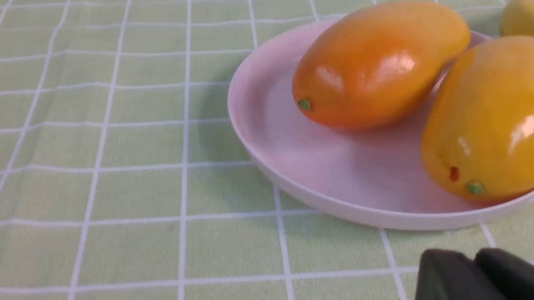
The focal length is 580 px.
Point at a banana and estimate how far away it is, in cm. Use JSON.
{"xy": [528, 14], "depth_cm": 36.5}
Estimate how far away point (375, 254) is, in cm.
27.0
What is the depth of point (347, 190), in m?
0.30
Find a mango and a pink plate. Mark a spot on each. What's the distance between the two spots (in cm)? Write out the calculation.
Mango: pixel (373, 65), depth: about 29.5 cm
Pink plate: pixel (366, 178), depth: about 30.5 cm
Difference across the image: about 5.7 cm
Depth difference = 30.5 - 29.5 = 1.0 cm
Straight-line distance = sqrt(difference across the image^2 + depth difference^2) = sqrt(5.7^2 + 1.0^2) = 5.8 cm
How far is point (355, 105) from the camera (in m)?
0.30
